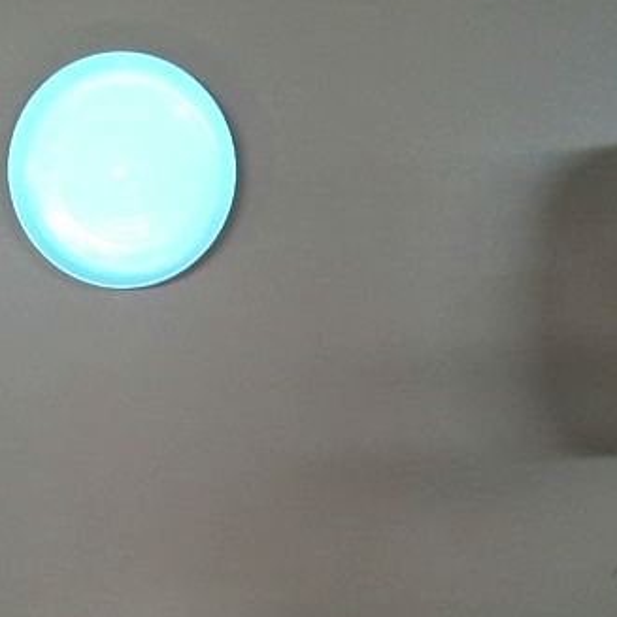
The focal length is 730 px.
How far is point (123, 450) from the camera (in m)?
0.644
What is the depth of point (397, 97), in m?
0.590
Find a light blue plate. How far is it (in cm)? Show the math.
Pixel: (123, 148)
Edge pixels: (121, 51), (121, 287)
Size in the image = 287 - 51 = 236 px
True size ≈ 18.6 cm
Depth = focal length · true size / size in the image = 730 · 18.6 / 236 = 57.5 cm
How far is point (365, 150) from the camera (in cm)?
59.8
